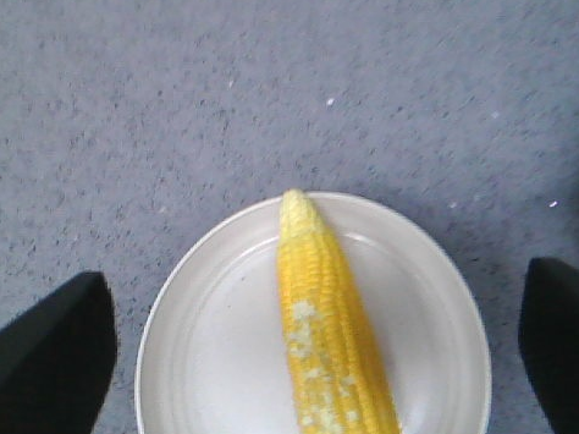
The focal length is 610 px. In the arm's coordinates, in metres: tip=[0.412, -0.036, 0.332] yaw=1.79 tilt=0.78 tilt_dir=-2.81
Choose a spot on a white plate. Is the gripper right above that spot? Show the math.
White plate: at (211, 385)
Going straight down, the gripper lands at: (349, 368)
Gap right in the image ≈ -0.080 m
Gap up in the image ≈ -0.007 m
Image right, in the arm's axes = (cos(yaw), sin(yaw)) = (cos(1.79), sin(1.79)) = (-0.217, 0.976)
Image up, in the arm's axes = (-sin(yaw), cos(yaw)) = (-0.976, -0.217)
Move = gap right × image right + gap up × image up = -0.080 × (-0.217, 0.976) + (-0.007) × (-0.976, -0.217) = (0.024, -0.077) m
New position = tip + move = (0.412, -0.036) + (0.024, -0.077) = (0.436, -0.113) m
Distance to move = √(0.024² + (-0.077)²) = 0.081 m
Lined up (within 0.02 m)? 0.081 ≥ 0.02, so no
